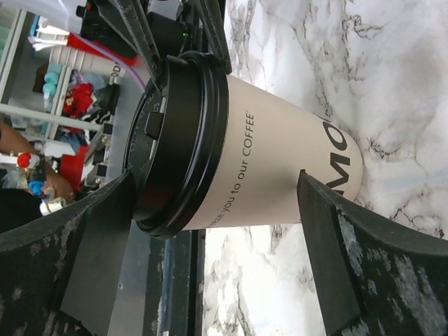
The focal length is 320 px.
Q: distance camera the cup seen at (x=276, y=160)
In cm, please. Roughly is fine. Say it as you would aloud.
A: Fourteen centimetres
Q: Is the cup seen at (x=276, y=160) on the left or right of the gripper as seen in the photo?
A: Right
